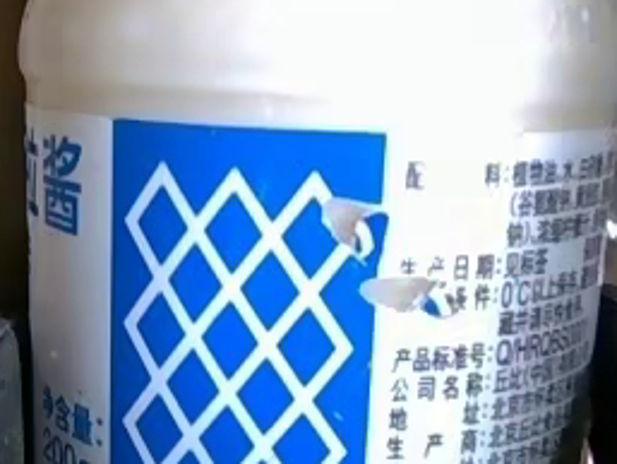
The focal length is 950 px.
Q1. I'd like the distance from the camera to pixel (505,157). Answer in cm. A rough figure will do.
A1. 8 centimeters

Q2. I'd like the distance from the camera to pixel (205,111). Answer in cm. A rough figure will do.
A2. 7 centimeters

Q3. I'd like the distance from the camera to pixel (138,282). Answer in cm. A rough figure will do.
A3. 8 centimeters

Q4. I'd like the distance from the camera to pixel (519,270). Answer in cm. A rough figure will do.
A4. 8 centimeters

